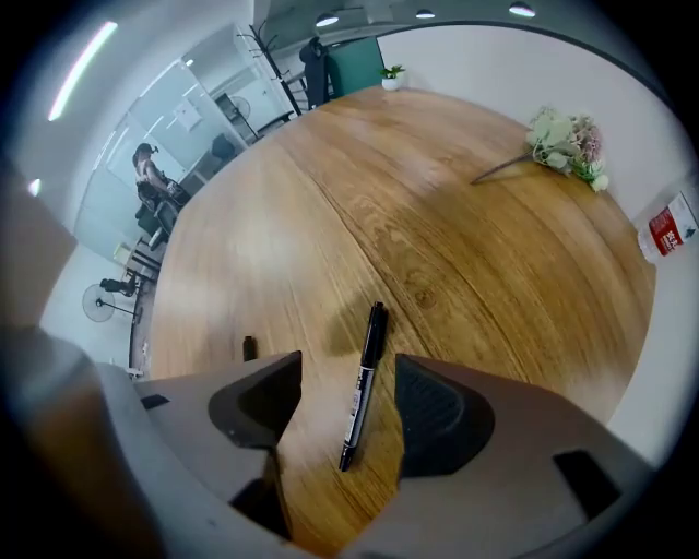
Operator: Checking: how far is the black pen near [364, 382] from my camera right now? (Unit: meters) Reply in plain English.
Robot: Depth: 0.112 m.
Operator: What's the depth of the point at [233, 342] in this frame? (Unit: meters) Reply in plain English.
Robot: 0.166 m or so.
Operator: Measure the straight-line distance from the point at [318, 368] to the black pen near [364, 382]. (Unit: meters) Reply in plain English.
Robot: The distance is about 0.042 m.
Operator: Estimate, in the real 3D scene, the distance from the point at [233, 342] to the point at [224, 164]. (Unit: meters) Reply in plain English.
Robot: Just about 3.234 m.
Operator: Depth-wise, which is further back, the point at [347, 343] or the point at [224, 164]? Reply in plain English.
Robot: Farther: the point at [224, 164]
Operator: Based on this photo, what's the distance between the point at [490, 271] and the point at [347, 343]? (Unit: meters) Reply in plain English.
Robot: Just about 0.138 m.
